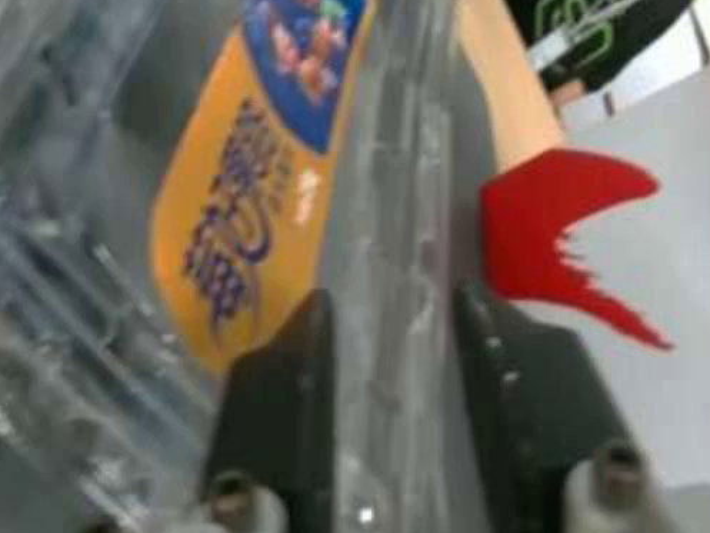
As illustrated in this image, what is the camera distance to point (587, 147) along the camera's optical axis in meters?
0.384

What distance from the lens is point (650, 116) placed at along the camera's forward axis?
370 millimetres

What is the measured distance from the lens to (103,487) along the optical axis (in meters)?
0.125

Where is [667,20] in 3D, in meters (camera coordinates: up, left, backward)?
(0.516, -0.878, -2.003)

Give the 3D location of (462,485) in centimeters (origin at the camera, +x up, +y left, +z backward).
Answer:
(-6.5, -4.2, -27.9)

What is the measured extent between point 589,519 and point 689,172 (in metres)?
0.285

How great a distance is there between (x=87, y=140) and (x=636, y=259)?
10.22 inches

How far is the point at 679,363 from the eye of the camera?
292mm

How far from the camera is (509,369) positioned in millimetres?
110

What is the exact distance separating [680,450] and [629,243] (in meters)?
0.086

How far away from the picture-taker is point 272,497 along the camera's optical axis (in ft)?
0.287

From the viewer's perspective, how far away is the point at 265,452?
0.094 metres

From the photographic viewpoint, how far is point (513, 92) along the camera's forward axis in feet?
2.115

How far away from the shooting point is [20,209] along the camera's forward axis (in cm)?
12.8

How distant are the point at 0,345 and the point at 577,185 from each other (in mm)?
316

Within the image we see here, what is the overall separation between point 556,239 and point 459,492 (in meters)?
0.133

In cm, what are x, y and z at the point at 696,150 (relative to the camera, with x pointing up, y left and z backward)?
(4.1, -16.3, -34.0)
